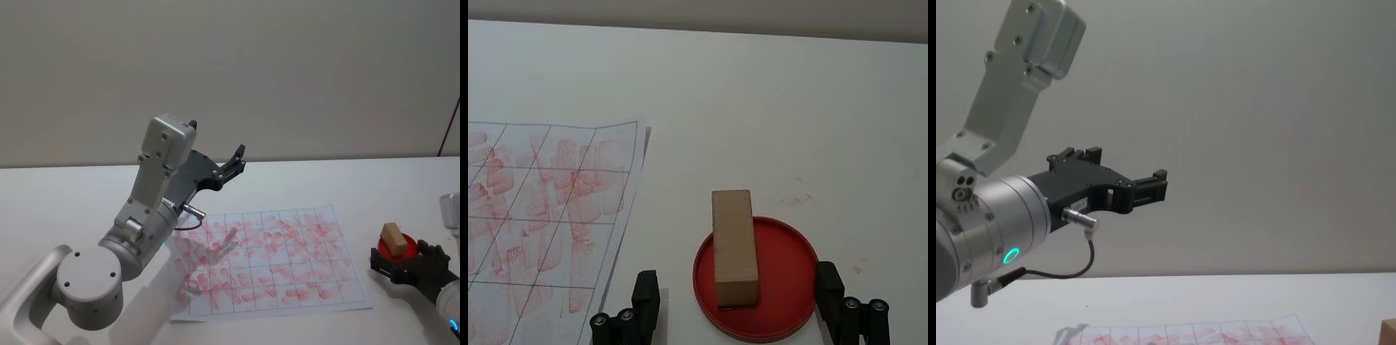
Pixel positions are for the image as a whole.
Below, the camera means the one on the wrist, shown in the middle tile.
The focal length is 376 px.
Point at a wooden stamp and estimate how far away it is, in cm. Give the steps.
Position in the image: (735, 249)
Opposite edges: (729, 190), (738, 306)
Apparent span = sqrt((738 - 729)**2 + (306 - 190)**2) = 116 px
Physical span ~ 5.7 cm
Depth = focal length * physical span / apparent span = 376 * 5.7 / 116 = 18.5 cm
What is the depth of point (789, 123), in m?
0.26
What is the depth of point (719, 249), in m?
0.17
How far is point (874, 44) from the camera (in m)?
0.30
